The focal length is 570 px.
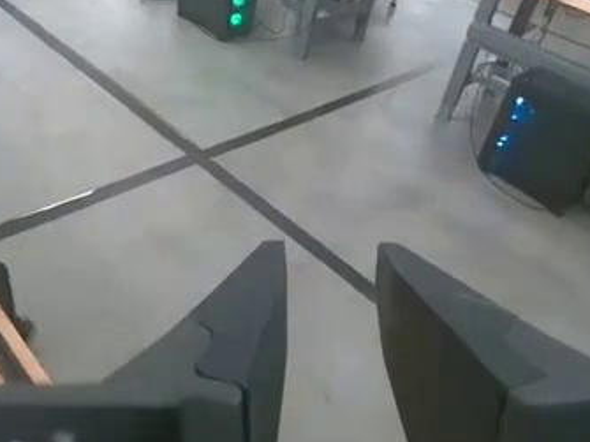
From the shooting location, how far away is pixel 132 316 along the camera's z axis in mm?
1828

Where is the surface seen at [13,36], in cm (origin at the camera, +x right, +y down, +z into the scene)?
(-160.0, -104.7, 309.7)

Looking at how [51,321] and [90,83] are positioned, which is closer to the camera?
[51,321]

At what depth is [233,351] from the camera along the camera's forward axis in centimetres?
7.4

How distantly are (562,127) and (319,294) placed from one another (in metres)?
1.425

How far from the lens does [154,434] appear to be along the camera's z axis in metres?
0.043

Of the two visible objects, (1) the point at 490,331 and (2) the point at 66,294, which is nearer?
(1) the point at 490,331

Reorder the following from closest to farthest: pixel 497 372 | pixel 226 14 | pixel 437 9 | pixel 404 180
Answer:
pixel 497 372 → pixel 404 180 → pixel 226 14 → pixel 437 9

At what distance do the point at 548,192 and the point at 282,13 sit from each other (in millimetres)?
2070

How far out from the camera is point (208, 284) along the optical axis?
1.999m

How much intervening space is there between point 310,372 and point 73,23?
268.7cm

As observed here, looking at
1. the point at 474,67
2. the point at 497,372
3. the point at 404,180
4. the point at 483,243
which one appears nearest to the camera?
the point at 497,372

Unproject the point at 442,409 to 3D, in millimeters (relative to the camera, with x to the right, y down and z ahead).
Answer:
(19, 24, 76)

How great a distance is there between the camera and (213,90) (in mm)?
3068

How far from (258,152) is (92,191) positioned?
0.801 meters

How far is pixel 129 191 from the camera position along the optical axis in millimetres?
2297

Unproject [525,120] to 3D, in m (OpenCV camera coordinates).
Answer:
(1.082, -0.475, 2.719)

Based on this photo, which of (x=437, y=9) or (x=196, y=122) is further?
(x=437, y=9)

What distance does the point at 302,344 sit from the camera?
1879 mm

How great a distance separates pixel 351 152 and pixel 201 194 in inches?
33.77

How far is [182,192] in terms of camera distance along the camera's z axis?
2.353m

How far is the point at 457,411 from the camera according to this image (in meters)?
0.072

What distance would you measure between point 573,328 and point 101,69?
8.325ft
